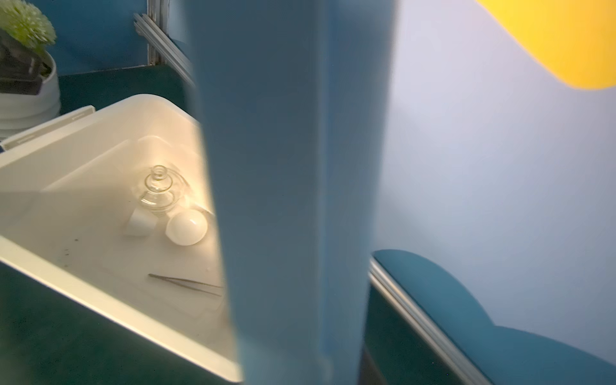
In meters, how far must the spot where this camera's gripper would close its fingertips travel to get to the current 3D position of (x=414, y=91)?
0.36

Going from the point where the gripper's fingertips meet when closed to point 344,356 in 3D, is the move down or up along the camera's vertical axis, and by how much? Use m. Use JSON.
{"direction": "down", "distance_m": 0.052}

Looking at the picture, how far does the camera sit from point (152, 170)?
0.38 meters

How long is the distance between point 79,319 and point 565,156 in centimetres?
69.3

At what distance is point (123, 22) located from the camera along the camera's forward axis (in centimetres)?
51.1

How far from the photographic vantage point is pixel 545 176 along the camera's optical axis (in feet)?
1.02

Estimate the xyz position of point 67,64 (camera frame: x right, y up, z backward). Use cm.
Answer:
(-52.6, 22.9, -46.7)

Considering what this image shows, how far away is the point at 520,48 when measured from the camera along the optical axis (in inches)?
10.79

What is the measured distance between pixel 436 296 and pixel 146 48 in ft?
3.06

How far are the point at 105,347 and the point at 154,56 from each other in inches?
24.32

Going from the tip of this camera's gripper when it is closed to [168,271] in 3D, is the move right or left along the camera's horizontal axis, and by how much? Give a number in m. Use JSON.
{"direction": "left", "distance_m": 0.240}

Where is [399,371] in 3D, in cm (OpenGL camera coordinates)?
(19.7, -39.9, -47.4)

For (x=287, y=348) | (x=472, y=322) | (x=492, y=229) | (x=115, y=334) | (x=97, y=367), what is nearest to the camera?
(x=287, y=348)

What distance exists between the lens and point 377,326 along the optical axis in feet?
1.66

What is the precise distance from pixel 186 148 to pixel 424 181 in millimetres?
433

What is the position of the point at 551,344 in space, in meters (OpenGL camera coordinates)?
(0.452, -0.295, -0.404)

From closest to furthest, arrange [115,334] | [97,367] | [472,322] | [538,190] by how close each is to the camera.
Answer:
[97,367]
[115,334]
[538,190]
[472,322]

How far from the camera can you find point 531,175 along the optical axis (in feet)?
1.05

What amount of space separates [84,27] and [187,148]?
1.250 ft

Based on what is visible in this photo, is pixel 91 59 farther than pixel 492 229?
Yes

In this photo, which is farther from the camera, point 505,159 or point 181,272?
point 181,272

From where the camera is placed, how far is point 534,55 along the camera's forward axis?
0.887ft

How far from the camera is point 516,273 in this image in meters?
0.39

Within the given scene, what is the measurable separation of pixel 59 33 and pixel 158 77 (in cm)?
18.1

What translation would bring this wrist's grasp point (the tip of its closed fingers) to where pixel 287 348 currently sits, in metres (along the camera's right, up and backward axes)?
(-0.021, -0.105, -0.115)

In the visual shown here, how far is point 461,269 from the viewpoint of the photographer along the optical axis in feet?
1.44
